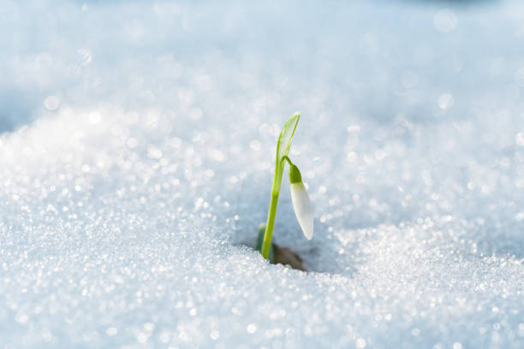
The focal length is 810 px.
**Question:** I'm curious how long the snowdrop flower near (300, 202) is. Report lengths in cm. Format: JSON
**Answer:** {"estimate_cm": 2.7}

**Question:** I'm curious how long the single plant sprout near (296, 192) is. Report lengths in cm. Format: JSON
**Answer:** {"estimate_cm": 5.4}

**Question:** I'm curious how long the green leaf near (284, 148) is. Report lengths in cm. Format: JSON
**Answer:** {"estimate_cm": 2.9}

